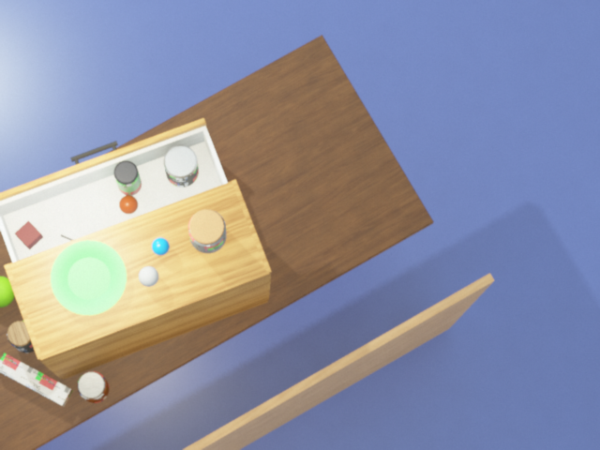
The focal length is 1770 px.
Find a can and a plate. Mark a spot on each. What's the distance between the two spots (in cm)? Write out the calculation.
Can: at (127, 177), depth ~ 380.7 cm
Plate: at (88, 277), depth ~ 375.1 cm
Gap in the image plane ~ 22.7 cm
Depth gap = 380.7 - 375.1 = 5.6 cm
Total distance = sqrt(gap in the image plane**2 + depth gap**2) = sqrt(22.7**2 + 5.6**2) = 23.4 cm
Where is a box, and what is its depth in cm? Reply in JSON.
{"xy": [35, 380], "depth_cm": 412.7}
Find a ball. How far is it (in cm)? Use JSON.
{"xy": [128, 204], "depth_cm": 388.9}
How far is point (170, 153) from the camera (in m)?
3.843
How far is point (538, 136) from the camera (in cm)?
502.5
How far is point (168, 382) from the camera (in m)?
4.872
